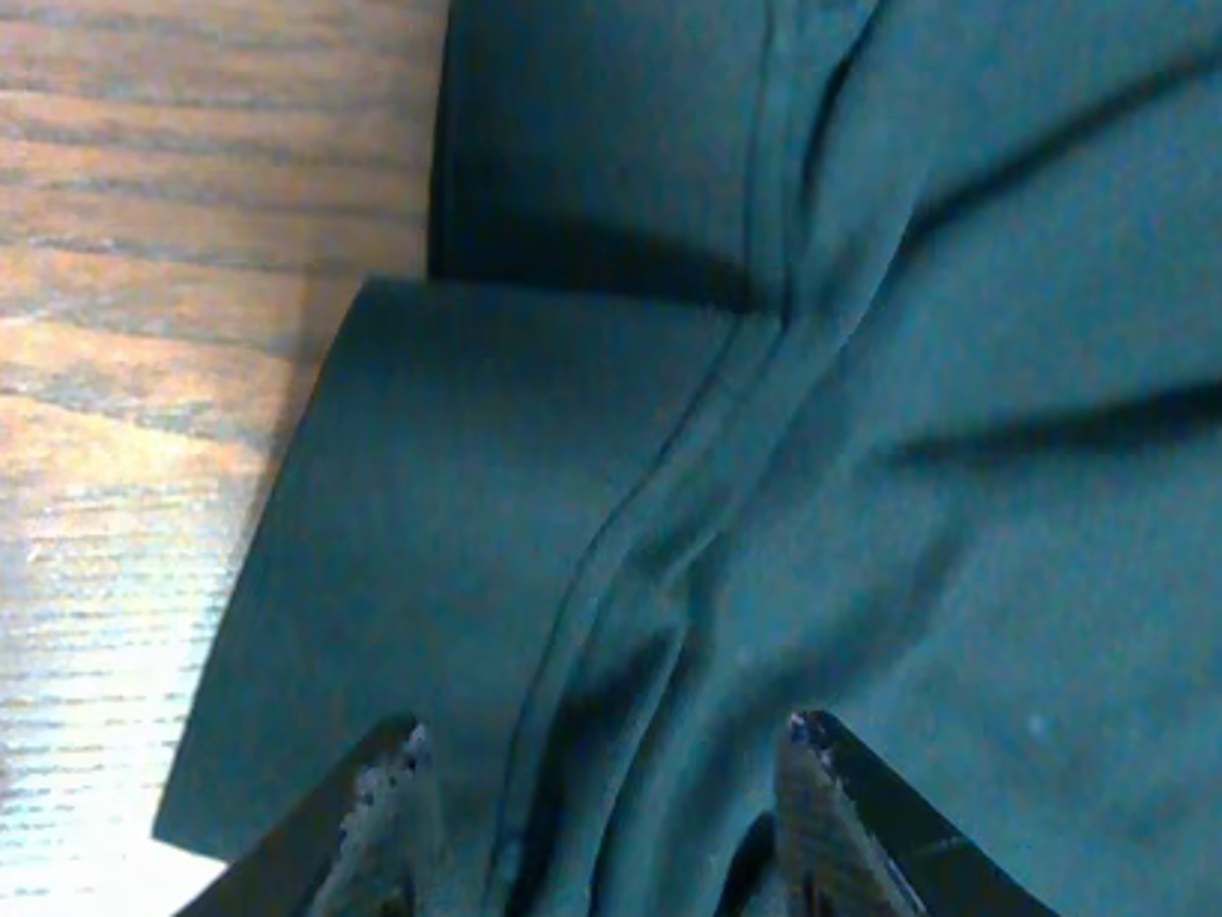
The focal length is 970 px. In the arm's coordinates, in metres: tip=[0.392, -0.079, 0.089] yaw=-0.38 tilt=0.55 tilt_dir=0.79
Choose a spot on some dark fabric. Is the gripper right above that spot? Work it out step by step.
Dark fabric: pixel (1068, 464)
Spot straight below the gripper: (489, 619)
Error right in the picture ≈ 0.128 m
Error up in the picture ≈ 0.031 m
Picture right, in the arm's axes = (cos(yaw), sin(yaw)) = (cos(-0.38), sin(-0.38)) = (0.929, -0.371)
Picture up, in the arm's axes = (-sin(yaw), cos(yaw)) = (0.371, 0.929)
Move = error right × picture right + error up × picture up = 0.128 × (0.929, -0.371) + 0.031 × (0.371, 0.929) = (0.130, -0.019) m
Target = tip + move = (0.392, -0.079) + (0.130, -0.019) = (0.522, -0.098) m
Length of the move = √(0.130² + (-0.019)²) = 0.131 m
Lined up (within 0.02 m)? 0.131 ≥ 0.02, so no
